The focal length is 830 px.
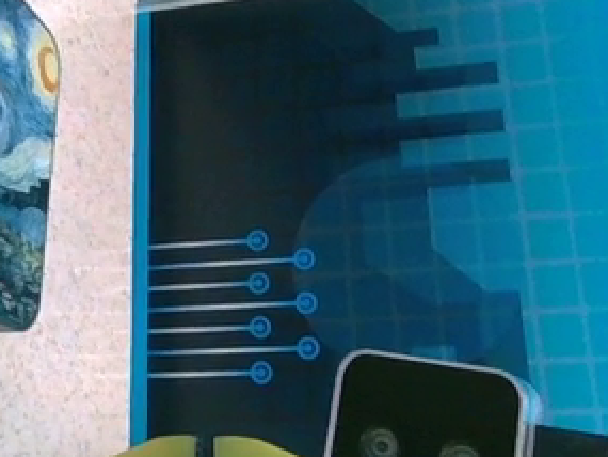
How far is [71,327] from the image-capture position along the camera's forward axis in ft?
1.732

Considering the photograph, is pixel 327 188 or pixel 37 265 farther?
pixel 327 188

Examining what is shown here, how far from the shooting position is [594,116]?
70.2 cm

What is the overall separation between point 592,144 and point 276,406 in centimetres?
33.0

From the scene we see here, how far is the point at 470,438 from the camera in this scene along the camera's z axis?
0.629ft

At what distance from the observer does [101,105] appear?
60.8 centimetres

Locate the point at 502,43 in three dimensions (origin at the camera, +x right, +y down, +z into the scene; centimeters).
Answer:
(16.7, -15.8, 72.7)

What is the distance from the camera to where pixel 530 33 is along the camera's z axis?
72.5 centimetres

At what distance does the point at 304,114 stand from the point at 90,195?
235 millimetres

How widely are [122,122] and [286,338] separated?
22.2 centimetres

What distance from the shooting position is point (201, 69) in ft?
2.504

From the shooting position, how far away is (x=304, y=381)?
2.251ft

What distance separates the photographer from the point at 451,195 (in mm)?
705

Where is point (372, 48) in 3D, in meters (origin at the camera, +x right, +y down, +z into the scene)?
(0.059, -0.160, 0.743)

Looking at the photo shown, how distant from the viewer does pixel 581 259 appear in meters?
0.678

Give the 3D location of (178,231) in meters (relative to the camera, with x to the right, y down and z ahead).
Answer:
(-0.112, 0.003, 0.731)

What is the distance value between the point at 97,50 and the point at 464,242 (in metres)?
0.329

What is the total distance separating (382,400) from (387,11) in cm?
59.8

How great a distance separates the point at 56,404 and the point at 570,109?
46.9cm

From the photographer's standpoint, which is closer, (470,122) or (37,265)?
(37,265)
